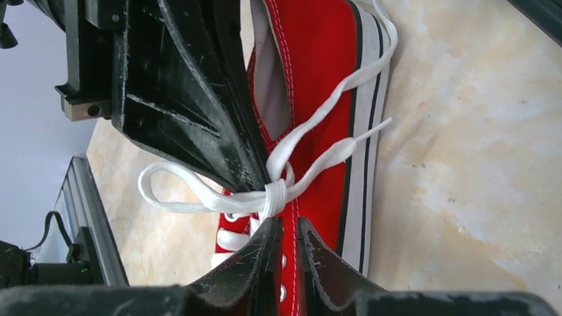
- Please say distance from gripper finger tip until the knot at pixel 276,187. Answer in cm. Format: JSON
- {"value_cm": 1.7}
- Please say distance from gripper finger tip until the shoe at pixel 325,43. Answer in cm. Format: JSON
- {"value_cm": 9.7}
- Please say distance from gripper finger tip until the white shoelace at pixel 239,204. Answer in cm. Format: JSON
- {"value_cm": 2.3}
